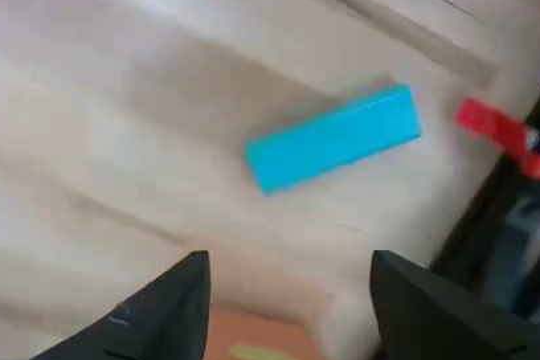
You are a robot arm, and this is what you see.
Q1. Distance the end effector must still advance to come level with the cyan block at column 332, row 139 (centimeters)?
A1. Something like 9.2 cm.

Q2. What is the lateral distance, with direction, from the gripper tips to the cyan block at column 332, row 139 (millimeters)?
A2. 22 mm right, roughly.

